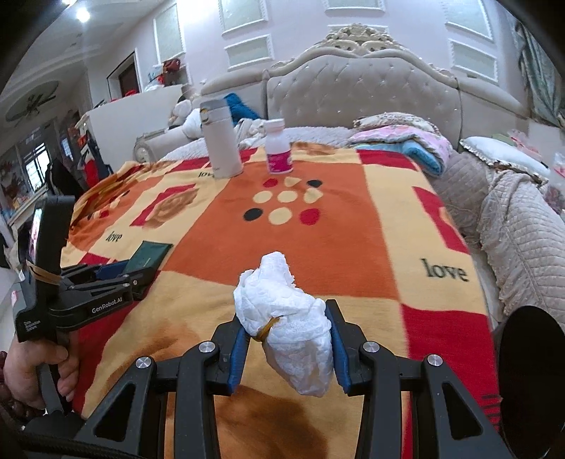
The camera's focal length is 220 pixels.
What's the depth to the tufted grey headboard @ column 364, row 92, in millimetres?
1088
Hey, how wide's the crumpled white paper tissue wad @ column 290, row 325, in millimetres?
35
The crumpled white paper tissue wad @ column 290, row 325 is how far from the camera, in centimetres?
8.6
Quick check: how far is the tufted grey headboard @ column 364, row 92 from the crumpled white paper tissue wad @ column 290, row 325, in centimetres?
156.4
